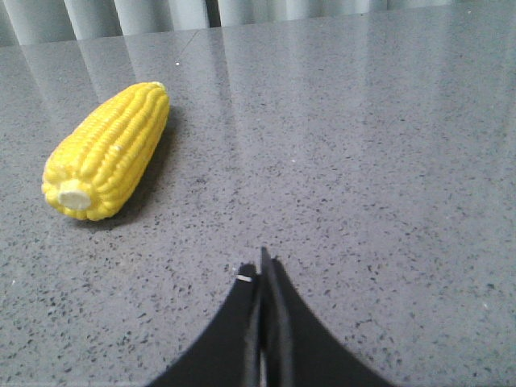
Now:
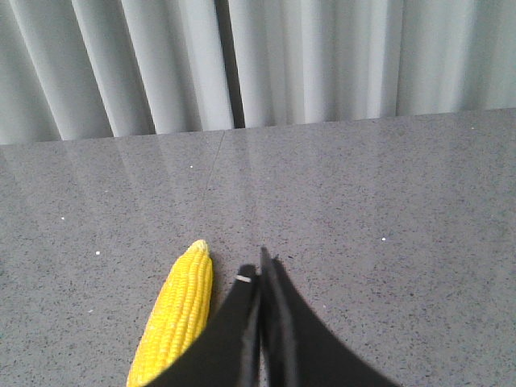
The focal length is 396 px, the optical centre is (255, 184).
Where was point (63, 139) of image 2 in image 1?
[20, 44]
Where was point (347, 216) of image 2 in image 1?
[330, 73]
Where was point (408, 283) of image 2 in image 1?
[400, 112]
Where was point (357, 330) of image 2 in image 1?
[339, 147]
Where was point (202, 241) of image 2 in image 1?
[159, 83]
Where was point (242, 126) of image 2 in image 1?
[217, 25]
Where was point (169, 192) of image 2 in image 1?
[131, 71]
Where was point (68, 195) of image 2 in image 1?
[17, 78]
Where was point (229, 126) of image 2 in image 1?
[204, 28]
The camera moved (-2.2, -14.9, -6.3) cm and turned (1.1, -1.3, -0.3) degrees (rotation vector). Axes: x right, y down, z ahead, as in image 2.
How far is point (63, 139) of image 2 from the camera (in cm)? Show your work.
In image 1: (20, 44)
Lens distortion: small
Corrected for the turn = (20, 44) rotated by (-1.1, 1.3, 0.3) degrees = (34, 53)
Disparity in y = 53 - 139 = -86 px
Pixels from centre = 53 - 184 = -131 px
Depth = (focal length * move down - pixels from centre * move ahead) / disparity = (396 * (-14.9) - (-131) * (-6.3)) / (-86) = (-5900.4 - 825.3) / (-86) = -6725.7 / (-86) = 78.2 cm
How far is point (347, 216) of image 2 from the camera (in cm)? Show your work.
In image 1: (330, 73)
Lens distortion: small
Corrected for the turn = (330, 73) rotated by (-1.1, 1.3, 0.3) degrees = (339, 81)
Disparity in y = 81 - 216 = -135 px
Pixels from centre = 81 - 184 = -103 px
Depth = (focal length * move down - pixels from centre * move ahead) / disparity = (396 * (-14.9) - (-103) * (-6.3)) / (-135) = (-5900.4 - 648.9) / (-135) = -6549.3 / (-135) = 48.5 cm
